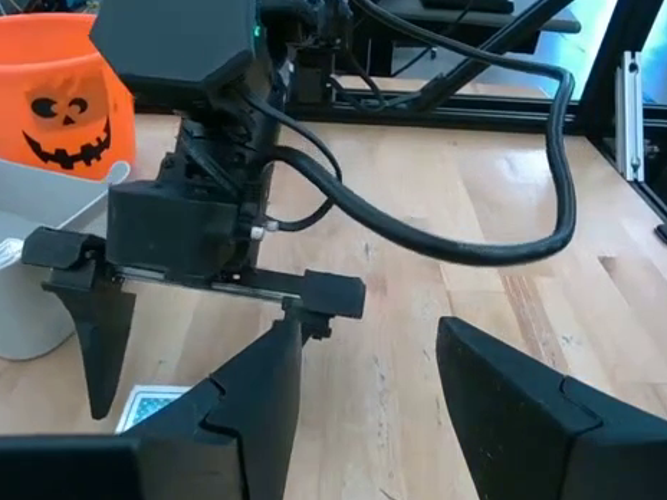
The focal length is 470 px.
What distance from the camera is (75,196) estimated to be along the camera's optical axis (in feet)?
1.218

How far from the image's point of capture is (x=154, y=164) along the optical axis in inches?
19.50

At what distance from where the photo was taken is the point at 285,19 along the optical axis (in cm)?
23.5

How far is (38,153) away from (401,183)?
337mm

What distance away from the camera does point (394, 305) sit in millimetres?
351

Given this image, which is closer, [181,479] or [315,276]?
[181,479]

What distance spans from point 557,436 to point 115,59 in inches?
7.24

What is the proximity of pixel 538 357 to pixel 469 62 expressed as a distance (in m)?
0.376

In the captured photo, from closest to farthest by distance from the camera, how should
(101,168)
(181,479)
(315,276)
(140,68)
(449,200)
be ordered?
(181,479)
(140,68)
(315,276)
(101,168)
(449,200)

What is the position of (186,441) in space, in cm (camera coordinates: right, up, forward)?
(-1.4, -1.8, 4.3)

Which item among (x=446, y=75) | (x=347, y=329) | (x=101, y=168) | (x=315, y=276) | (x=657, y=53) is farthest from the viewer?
(x=657, y=53)

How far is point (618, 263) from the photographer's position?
0.404 meters

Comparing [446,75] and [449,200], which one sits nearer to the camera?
[449,200]

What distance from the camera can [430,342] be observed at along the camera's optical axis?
0.324 meters

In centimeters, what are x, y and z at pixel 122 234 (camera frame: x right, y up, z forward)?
(-8.7, 0.6, 19.0)

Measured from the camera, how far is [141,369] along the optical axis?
0.294m

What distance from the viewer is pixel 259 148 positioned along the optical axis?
0.770ft

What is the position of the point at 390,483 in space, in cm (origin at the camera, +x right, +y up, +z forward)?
(3.0, -12.4, 24.6)

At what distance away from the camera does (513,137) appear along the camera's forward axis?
59.3cm

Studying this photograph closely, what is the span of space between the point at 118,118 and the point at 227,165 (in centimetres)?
25.2

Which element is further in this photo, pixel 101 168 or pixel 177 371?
pixel 101 168

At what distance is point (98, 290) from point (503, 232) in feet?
1.121

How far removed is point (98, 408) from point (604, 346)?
1.077ft
